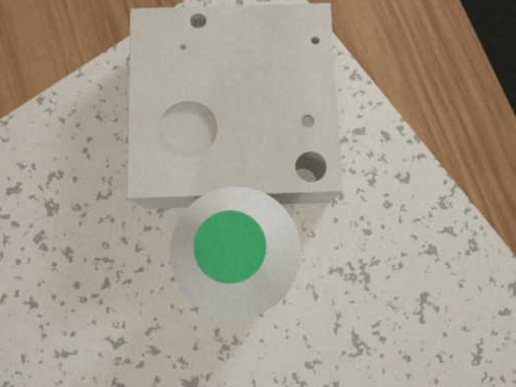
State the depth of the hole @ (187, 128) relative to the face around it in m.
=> 0.004 m.
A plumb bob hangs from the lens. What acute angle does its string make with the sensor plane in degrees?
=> 80°.
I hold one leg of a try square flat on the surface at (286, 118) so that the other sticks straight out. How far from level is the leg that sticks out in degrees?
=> 90°.
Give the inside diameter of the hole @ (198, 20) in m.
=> 0.012 m.
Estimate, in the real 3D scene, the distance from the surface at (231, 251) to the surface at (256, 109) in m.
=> 0.154 m.
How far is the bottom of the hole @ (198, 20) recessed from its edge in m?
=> 0.016 m.
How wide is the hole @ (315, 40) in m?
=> 0.006 m.
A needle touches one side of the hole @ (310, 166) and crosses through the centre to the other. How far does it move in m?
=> 0.022 m.
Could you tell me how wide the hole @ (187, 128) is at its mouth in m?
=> 0.041 m.
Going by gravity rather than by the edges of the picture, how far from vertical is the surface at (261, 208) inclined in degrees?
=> 33°.
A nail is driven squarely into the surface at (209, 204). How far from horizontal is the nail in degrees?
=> 33°.
